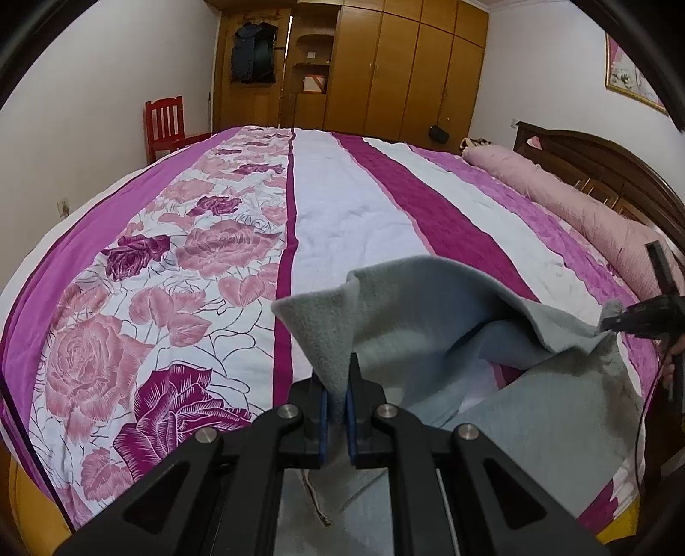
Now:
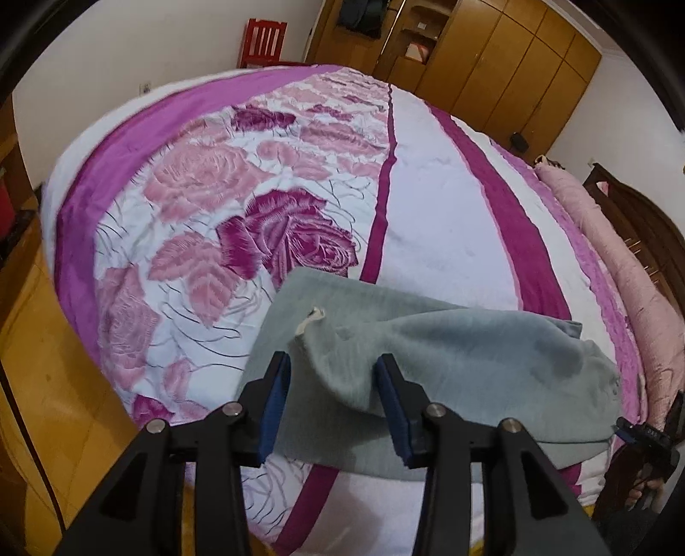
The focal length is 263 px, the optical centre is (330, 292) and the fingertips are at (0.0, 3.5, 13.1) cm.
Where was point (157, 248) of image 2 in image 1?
[80, 471]
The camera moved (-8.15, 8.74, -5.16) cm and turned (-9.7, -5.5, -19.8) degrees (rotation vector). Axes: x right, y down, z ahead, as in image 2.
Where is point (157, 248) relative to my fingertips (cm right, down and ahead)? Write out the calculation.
In image 1: (80, 471)
Lens distortion: too large to triangulate
Depth by eye ≈ 18.5 cm
Right of the camera ≈ -14.6 cm
Down from the camera ≈ -3.7 cm
From the fingertips = (right, down, depth) - fingertips = (-14.6, -3.7, 18.5) - (0.0, 3.5, 13.1) = (-14.6, -7.2, 5.4) cm
Would the fingertips close on that exact spot? no
